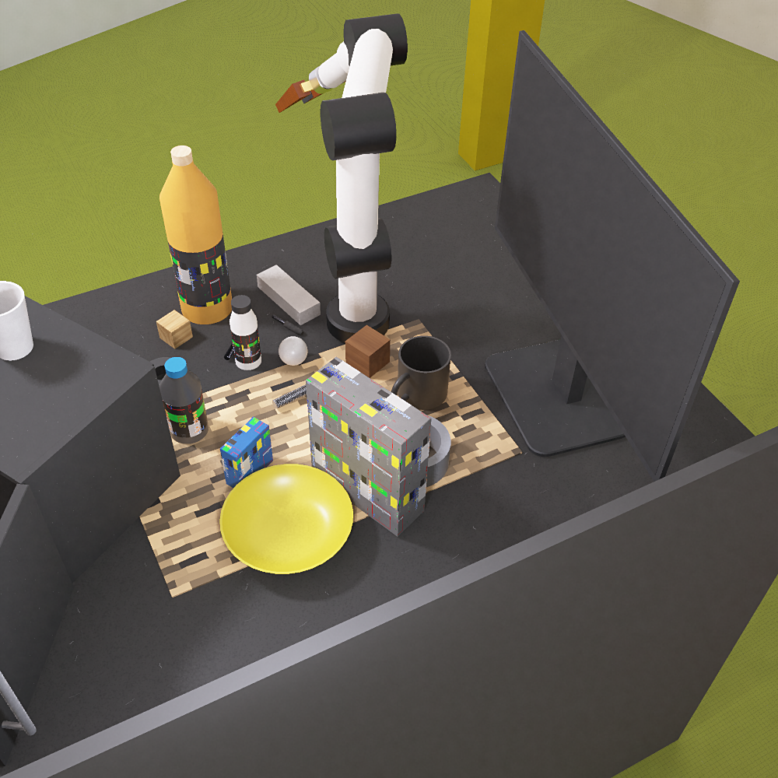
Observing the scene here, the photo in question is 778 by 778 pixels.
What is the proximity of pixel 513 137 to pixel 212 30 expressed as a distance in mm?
3109

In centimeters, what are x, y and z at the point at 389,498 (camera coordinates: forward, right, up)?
(125.6, 0.1, -14.6)

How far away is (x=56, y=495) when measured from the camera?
44.82 inches

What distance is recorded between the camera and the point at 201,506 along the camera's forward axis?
133.3 cm

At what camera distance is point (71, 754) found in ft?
2.860

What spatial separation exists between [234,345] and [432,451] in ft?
1.179

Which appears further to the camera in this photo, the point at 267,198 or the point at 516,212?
the point at 267,198

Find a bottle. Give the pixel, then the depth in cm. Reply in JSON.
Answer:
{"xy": [244, 334], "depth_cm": 146.1}

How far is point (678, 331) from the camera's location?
42.70 inches

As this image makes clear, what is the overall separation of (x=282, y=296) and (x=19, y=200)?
2062 mm

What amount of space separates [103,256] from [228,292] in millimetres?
1654

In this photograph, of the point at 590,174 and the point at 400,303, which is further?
the point at 400,303

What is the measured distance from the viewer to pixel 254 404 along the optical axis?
1.467 metres

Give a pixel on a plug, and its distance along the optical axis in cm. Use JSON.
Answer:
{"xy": [289, 325], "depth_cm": 157.8}

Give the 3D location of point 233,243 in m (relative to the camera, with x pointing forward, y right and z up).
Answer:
(3.127, -0.517, 0.483)

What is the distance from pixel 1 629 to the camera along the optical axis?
3.398 feet

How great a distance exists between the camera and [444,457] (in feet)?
4.403

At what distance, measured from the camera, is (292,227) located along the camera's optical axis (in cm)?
319.2

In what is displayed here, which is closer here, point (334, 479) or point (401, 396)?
point (334, 479)
